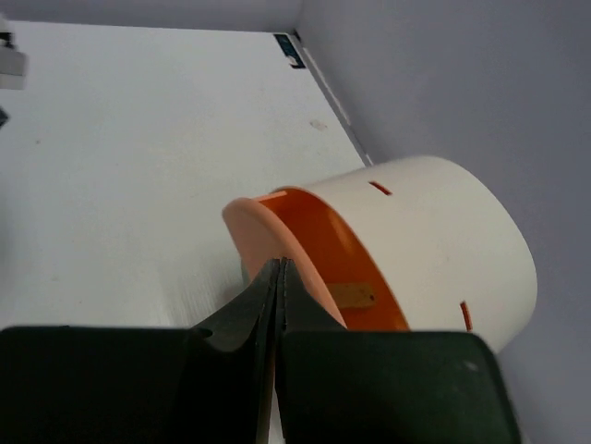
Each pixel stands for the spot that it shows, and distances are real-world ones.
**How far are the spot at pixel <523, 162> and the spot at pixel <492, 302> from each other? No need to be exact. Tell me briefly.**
Straight line: 27 centimeters.

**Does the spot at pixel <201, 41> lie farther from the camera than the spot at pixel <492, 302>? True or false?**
true

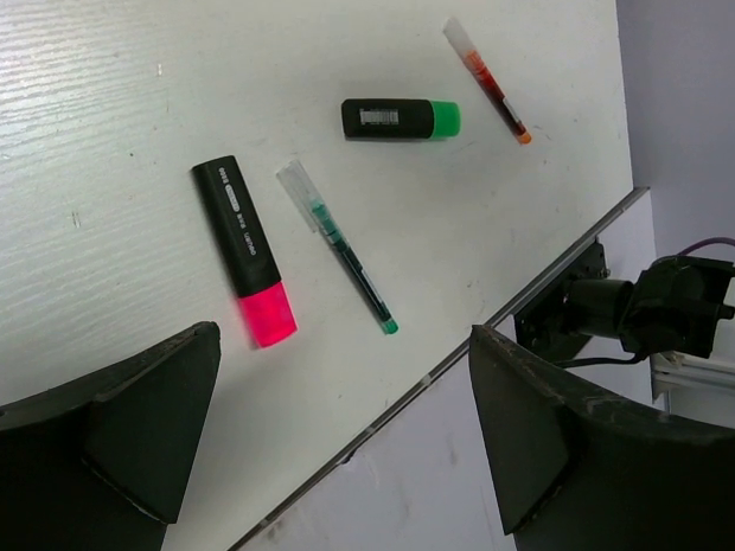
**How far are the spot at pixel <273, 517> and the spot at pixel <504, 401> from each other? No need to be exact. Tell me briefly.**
Straight line: 23 centimeters.

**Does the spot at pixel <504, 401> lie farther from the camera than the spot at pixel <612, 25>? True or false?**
false

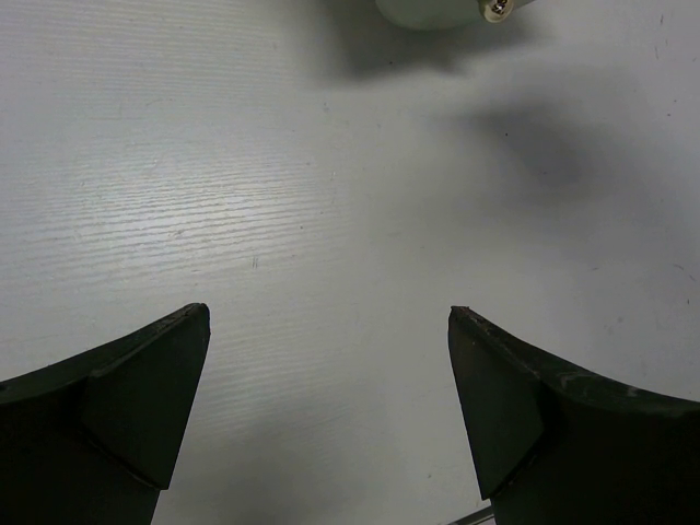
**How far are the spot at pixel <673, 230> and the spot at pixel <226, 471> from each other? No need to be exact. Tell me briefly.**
Straight line: 46 centimeters.

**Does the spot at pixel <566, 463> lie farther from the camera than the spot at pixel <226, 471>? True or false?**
false

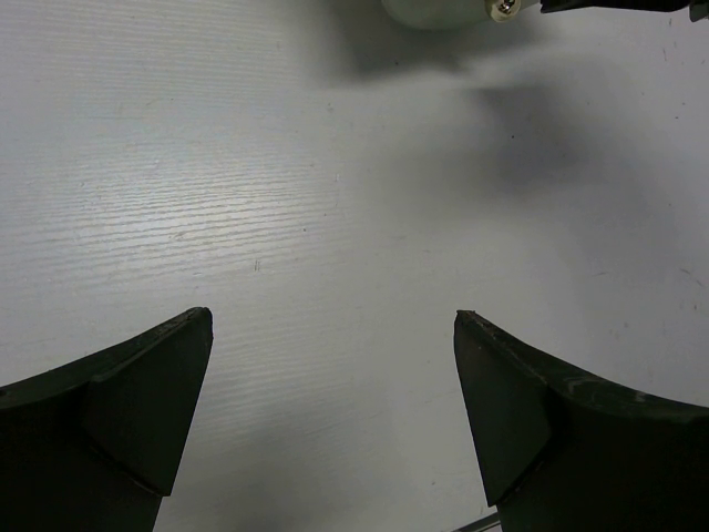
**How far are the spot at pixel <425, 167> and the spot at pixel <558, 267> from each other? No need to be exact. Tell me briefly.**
Straight line: 14 centimeters.

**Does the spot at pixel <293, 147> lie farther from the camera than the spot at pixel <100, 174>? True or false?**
true

